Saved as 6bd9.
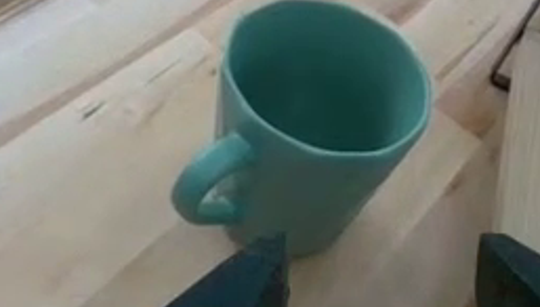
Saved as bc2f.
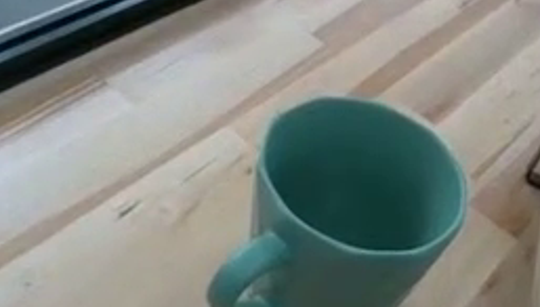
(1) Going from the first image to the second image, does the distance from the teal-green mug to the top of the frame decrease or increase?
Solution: Increase.
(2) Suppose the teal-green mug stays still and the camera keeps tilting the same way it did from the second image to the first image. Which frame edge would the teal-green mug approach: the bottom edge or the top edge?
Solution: The top edge.
